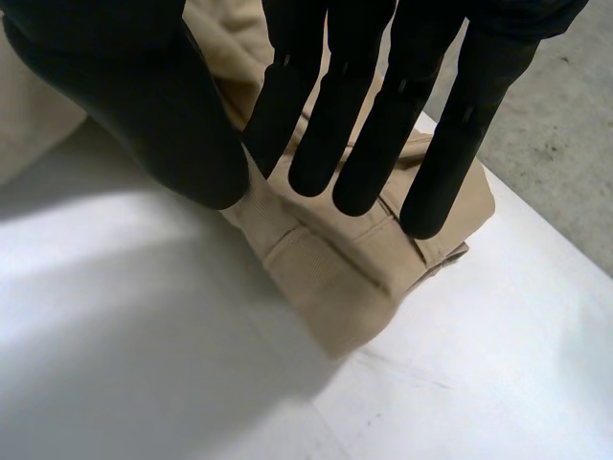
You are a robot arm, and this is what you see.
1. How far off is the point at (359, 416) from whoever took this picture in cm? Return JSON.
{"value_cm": 14.6}
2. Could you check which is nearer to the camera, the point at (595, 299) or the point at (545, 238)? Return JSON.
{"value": "point at (595, 299)"}
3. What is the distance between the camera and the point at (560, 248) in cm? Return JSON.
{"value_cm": 47.4}
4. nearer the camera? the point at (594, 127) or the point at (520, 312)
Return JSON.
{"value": "point at (520, 312)"}
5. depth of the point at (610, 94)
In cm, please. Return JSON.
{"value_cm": 48.0}
